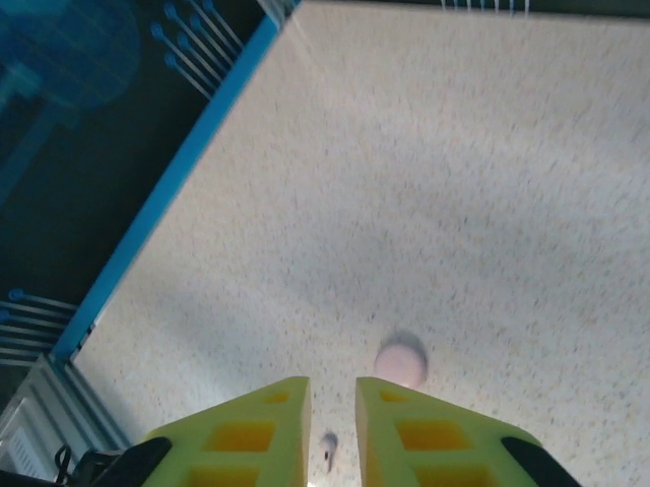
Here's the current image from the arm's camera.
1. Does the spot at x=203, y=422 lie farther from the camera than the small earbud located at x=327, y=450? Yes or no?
No
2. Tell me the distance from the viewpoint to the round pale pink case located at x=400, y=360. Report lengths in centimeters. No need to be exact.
38
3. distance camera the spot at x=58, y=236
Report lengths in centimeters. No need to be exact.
61
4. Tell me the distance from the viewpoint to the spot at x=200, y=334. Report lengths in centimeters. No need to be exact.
52
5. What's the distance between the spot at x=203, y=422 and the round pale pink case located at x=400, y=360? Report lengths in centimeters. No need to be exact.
33
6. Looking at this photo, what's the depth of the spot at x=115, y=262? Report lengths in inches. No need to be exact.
26
